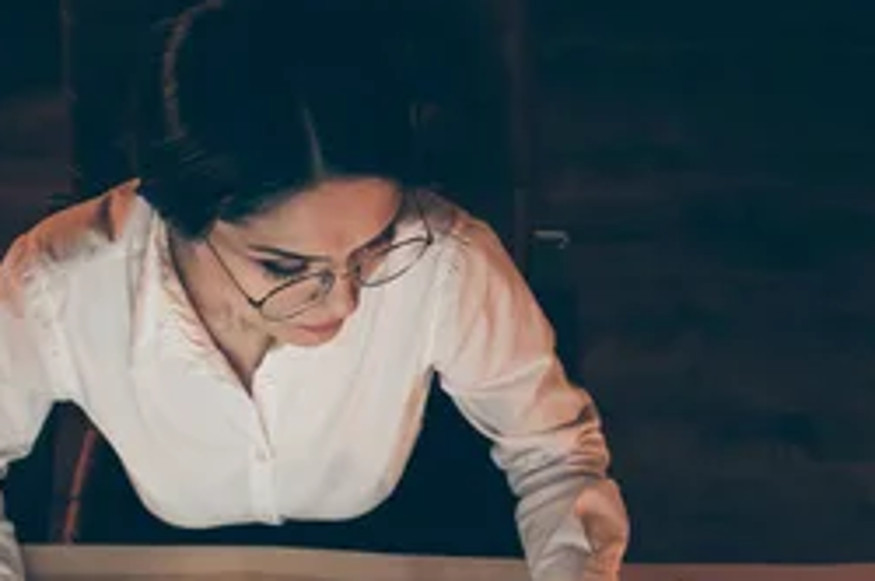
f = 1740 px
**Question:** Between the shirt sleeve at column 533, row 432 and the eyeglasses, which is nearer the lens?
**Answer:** eyeglasses

